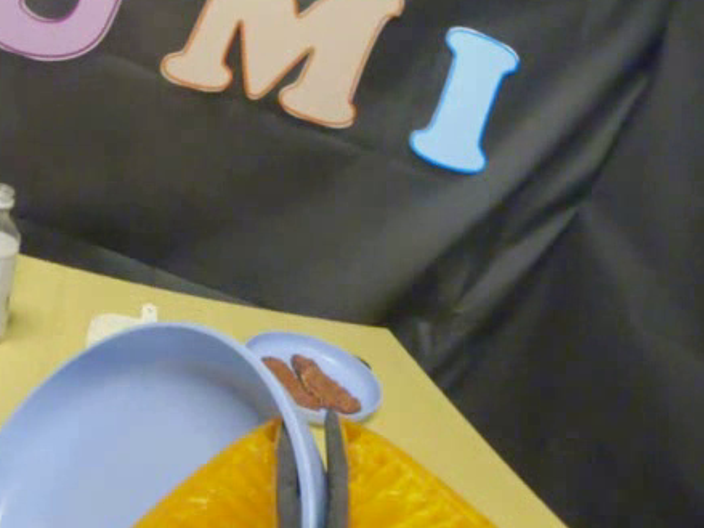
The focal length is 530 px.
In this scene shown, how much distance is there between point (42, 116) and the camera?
2.366 feet

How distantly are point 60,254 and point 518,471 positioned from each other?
1.135 m

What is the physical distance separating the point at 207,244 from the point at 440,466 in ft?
1.882

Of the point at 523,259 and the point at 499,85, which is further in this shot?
the point at 523,259

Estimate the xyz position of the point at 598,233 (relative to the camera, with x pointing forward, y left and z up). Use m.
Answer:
(1.140, -0.582, 0.070)

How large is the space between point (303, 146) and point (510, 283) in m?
0.570

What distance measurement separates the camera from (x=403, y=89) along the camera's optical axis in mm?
918

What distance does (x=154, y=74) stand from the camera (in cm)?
75.8

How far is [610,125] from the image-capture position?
1119 mm

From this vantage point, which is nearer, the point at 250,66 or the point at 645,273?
the point at 250,66

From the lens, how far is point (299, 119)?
871 millimetres

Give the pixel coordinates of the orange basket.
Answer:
(406, 514)

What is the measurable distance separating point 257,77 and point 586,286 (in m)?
0.879

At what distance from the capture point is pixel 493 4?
36.21 inches

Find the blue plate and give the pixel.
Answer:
(101, 469)

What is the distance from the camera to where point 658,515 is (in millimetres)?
873

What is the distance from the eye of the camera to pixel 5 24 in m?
0.632

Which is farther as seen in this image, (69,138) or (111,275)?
(111,275)

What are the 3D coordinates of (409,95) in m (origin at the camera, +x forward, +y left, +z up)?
(0.927, -0.111, 0.356)
